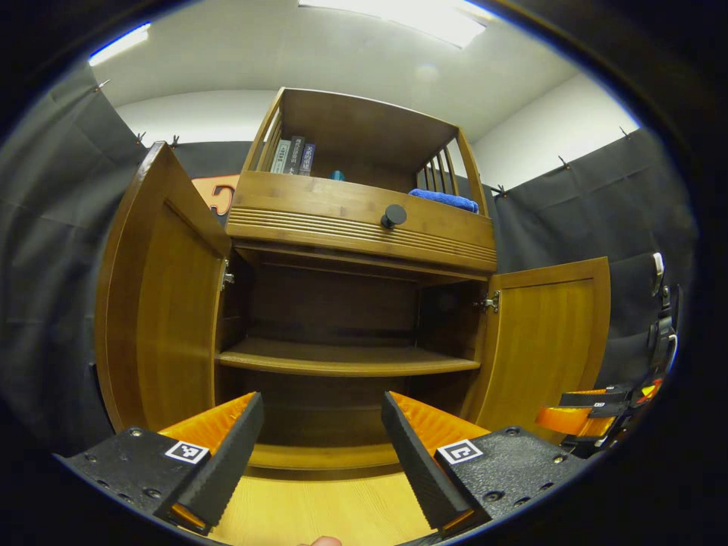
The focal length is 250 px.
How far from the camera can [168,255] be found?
148 millimetres

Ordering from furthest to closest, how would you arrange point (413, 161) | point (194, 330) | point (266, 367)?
point (413, 161)
point (266, 367)
point (194, 330)

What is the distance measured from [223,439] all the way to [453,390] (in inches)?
23.62

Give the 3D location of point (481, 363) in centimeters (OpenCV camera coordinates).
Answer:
(26.9, 22.2, 46.3)

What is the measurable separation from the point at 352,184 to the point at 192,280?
0.34m

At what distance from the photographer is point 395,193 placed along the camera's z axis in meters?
0.45

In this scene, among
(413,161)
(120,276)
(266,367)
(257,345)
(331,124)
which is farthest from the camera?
(413,161)

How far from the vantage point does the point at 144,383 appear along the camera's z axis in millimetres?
99

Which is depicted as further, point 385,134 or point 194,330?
point 385,134

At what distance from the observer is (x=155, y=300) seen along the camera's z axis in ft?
0.43

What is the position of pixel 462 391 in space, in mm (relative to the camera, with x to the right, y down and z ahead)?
(252, 319, 493)

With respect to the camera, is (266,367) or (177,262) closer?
(177,262)

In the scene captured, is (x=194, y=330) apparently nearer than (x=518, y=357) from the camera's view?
Yes

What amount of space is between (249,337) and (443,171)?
2.759 feet

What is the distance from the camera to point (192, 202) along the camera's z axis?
177mm

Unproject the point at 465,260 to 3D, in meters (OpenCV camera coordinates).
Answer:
(0.206, -0.029, 0.462)

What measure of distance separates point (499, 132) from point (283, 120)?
180.2cm

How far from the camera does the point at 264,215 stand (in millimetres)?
370

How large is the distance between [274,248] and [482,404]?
55.3 cm

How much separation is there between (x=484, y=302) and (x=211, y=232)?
52.8 centimetres

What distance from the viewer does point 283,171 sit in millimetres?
579

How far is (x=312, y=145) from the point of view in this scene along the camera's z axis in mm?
622

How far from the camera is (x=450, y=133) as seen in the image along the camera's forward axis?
647 millimetres
